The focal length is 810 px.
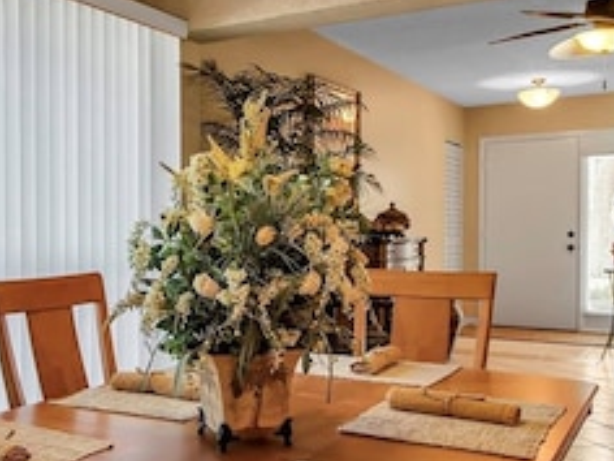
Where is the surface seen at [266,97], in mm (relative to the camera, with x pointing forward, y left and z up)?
(4424, 235, 712)

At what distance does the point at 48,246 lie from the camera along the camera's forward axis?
3.19m

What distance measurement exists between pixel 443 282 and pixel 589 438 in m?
2.53

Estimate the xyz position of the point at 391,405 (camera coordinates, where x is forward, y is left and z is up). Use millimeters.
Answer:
(1923, -182, -401)

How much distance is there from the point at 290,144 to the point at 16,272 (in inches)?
80.5

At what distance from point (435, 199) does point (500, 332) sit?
163 centimetres

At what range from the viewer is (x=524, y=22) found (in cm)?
569

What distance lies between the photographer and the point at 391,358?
100 inches

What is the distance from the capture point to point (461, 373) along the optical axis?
7.87 ft

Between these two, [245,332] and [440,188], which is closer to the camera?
[245,332]

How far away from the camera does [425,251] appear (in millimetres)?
8083

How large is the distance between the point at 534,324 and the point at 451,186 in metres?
1.77

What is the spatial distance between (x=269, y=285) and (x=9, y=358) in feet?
3.00

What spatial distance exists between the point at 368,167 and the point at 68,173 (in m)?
3.61

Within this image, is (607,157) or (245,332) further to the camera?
(607,157)

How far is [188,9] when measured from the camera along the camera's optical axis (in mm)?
3918

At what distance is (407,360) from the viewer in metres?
2.69

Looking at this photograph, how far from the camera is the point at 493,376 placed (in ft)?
7.80

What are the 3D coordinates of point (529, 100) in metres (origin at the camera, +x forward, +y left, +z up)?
(6.85, -1.68, 1.01)

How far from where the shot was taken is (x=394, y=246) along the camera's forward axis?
6907 mm
